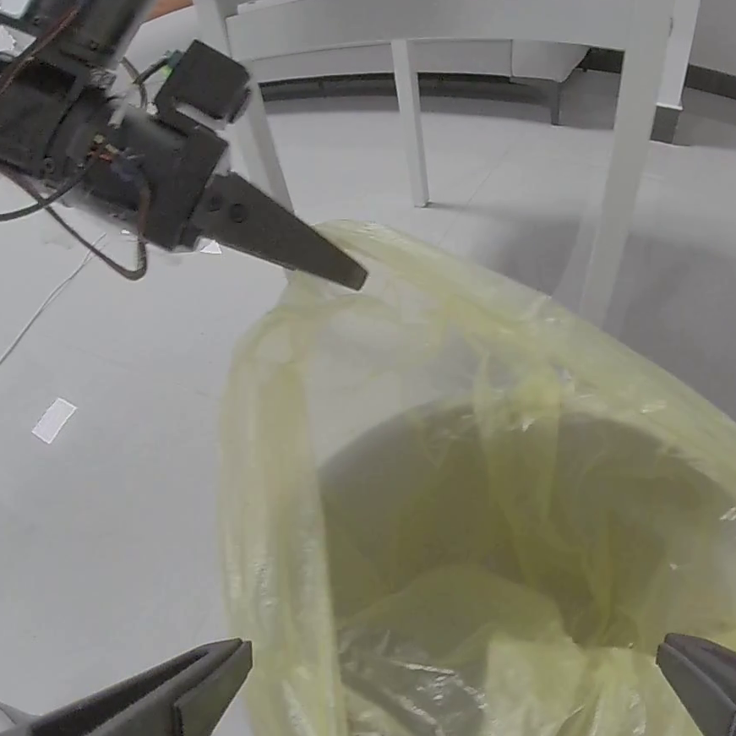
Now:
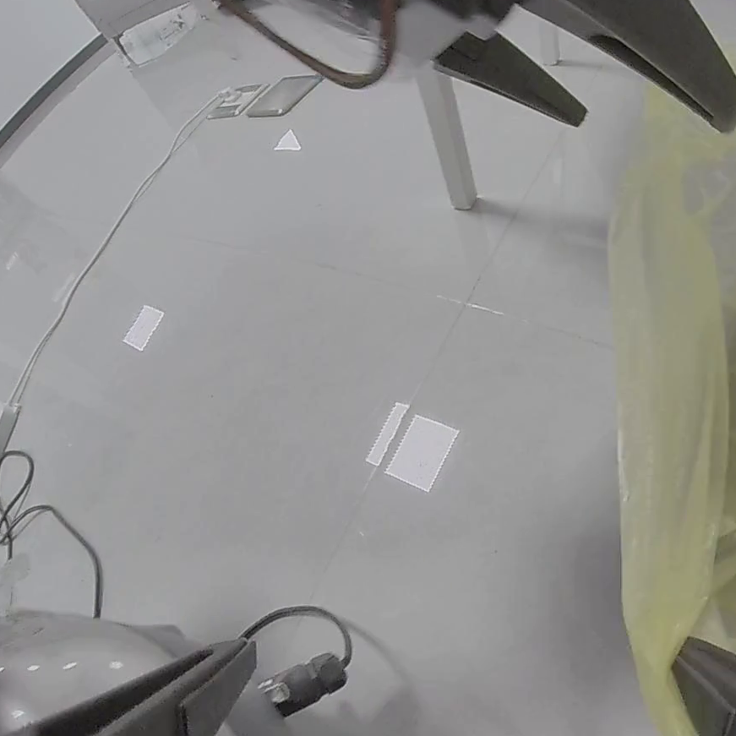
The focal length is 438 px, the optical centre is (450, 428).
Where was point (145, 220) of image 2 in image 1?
[59, 323]
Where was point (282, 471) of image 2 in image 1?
[146, 578]
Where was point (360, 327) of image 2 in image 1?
[226, 450]
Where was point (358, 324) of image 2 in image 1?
[224, 448]
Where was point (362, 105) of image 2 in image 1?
hidden
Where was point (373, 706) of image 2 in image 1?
out of view
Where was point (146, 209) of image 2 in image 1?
[62, 312]
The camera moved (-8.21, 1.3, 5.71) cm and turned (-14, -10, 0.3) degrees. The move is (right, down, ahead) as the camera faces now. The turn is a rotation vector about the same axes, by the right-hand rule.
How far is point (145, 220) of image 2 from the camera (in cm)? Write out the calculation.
In image 1: (59, 323)
Lens distortion: too large to triangulate
Estimated depth ≈ 67.0 cm
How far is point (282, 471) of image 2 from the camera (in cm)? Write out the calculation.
In image 1: (146, 578)
Lens distortion: too large to triangulate
Estimated depth ≈ 41.9 cm
